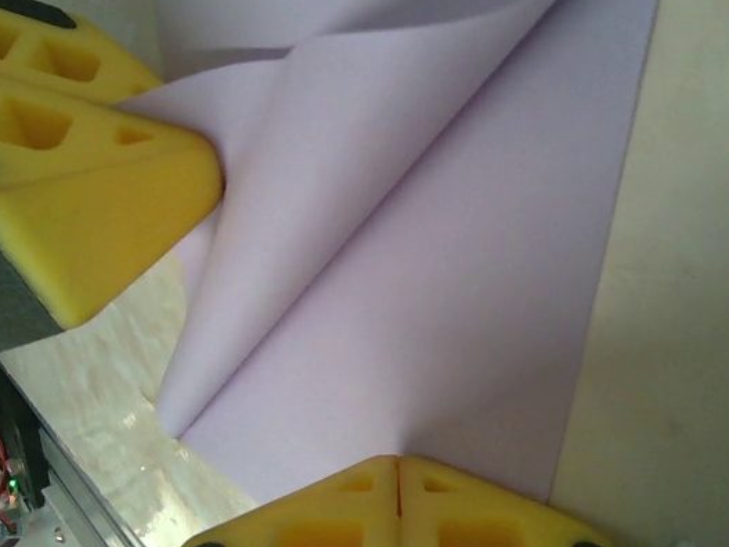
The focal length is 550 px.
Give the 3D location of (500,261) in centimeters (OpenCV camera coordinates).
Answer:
(1.7, -0.2, 6.9)

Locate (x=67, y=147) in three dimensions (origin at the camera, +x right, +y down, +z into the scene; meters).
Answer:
(-0.046, -0.019, 0.086)

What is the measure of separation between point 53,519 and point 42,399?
0.302 ft

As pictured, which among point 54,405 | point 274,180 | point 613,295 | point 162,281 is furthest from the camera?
point 54,405

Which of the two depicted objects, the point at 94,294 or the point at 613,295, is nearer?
the point at 613,295

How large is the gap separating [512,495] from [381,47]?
6.2cm

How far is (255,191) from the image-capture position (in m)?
0.09

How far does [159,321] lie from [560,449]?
11.8 centimetres

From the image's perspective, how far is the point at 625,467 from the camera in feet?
0.21

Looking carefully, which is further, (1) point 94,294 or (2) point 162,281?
(2) point 162,281

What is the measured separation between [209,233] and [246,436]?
0.162 ft

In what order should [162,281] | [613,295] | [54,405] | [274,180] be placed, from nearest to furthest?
[613,295] → [274,180] → [162,281] → [54,405]

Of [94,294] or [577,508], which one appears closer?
[577,508]

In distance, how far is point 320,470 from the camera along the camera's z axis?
112 millimetres

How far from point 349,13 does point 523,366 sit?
0.06 m

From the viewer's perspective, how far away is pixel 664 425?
0.193ft

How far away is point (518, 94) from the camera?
0.204ft

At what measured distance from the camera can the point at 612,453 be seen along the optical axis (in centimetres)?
6.4

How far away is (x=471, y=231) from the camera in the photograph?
71 millimetres

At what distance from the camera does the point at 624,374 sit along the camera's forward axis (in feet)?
0.20

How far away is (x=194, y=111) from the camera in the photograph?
9.7 centimetres

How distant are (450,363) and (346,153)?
0.03m

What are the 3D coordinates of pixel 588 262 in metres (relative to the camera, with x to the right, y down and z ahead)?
(0.026, -0.001, 0.061)
